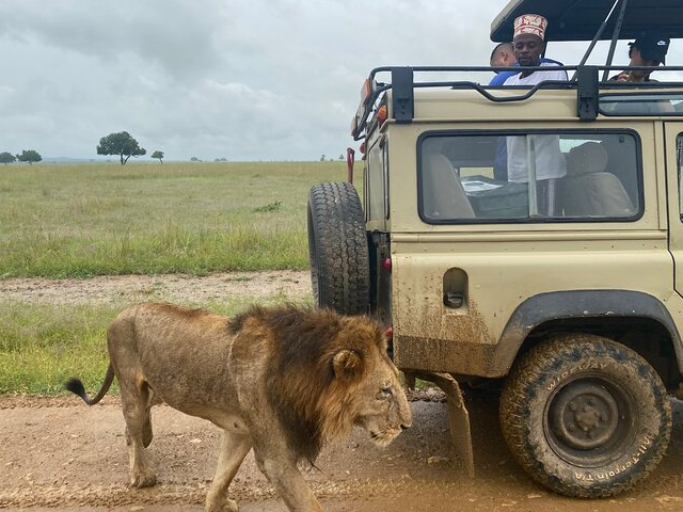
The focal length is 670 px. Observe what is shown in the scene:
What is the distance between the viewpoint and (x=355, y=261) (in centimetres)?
398

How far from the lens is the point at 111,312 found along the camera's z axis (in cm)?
780

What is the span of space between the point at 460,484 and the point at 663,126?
2.28m

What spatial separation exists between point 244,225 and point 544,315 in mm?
12584

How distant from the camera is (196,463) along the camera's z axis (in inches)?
166

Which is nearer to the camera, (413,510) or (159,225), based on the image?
(413,510)

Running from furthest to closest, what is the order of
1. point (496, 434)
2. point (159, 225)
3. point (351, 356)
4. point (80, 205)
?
point (80, 205)
point (159, 225)
point (496, 434)
point (351, 356)

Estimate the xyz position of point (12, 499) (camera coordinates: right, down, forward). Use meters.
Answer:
(-1.83, 1.36, 3.71)

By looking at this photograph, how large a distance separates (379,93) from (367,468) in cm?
221

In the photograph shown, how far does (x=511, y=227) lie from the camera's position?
365 cm

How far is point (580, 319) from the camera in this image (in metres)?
3.69

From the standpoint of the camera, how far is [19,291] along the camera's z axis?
32.2 ft

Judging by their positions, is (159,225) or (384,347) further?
(159,225)

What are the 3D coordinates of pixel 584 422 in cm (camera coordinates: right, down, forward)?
(132, 91, 370)

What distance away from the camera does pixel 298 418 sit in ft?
10.3

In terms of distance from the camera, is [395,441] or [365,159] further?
[365,159]

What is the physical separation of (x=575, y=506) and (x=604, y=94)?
7.21 ft

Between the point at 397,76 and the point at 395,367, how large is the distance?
4.98 feet

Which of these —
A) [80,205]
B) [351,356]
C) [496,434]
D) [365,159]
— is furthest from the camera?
[80,205]

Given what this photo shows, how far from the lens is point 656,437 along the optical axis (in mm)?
3629

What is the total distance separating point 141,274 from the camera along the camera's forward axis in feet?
36.2

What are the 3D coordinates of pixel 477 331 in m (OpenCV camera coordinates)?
(0.71, 0.39, 3.55)

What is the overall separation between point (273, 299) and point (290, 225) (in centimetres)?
719
